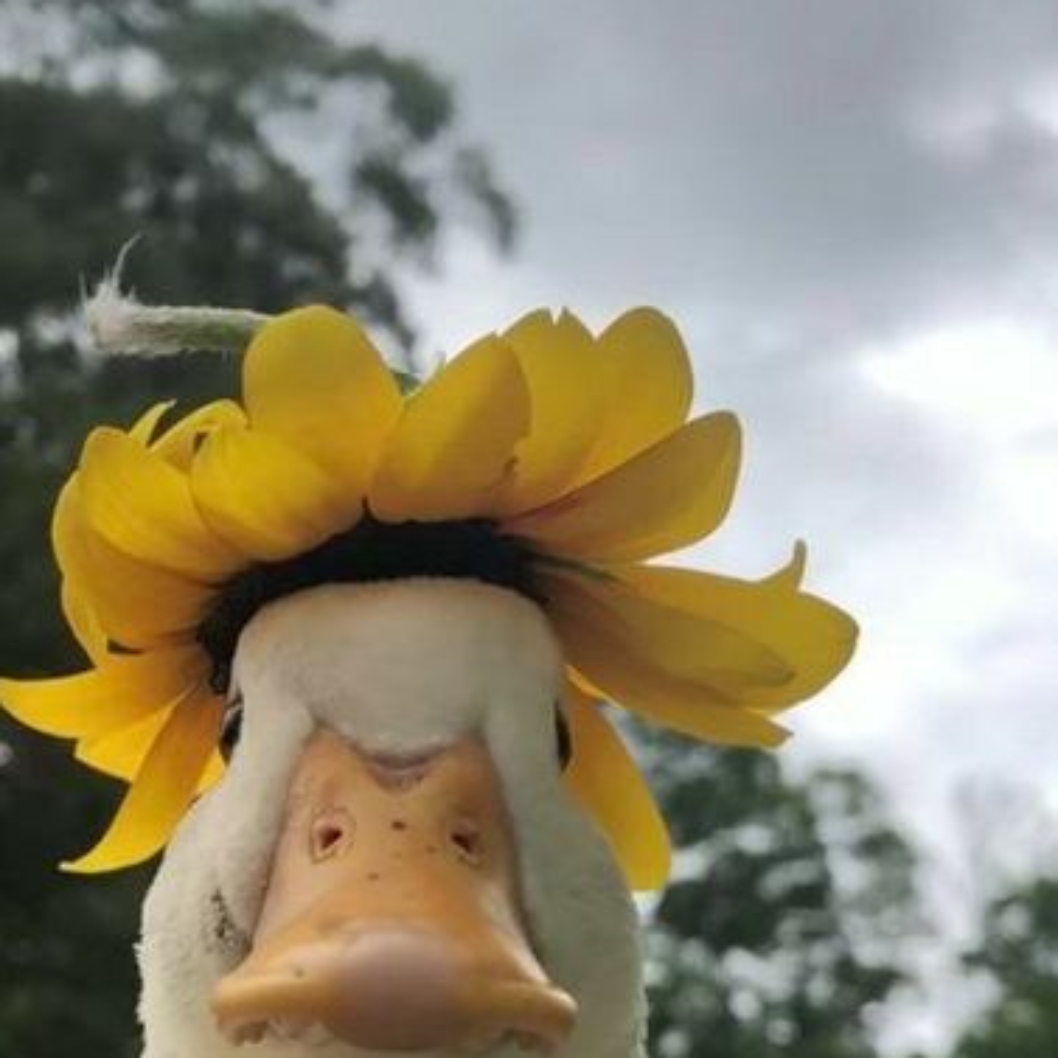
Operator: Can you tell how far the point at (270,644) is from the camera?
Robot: About 605mm.
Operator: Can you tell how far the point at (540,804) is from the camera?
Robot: About 597mm.
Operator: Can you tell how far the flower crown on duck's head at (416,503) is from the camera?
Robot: About 586mm.
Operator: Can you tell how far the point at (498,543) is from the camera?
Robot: About 607mm.
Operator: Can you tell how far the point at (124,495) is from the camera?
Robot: About 596mm.
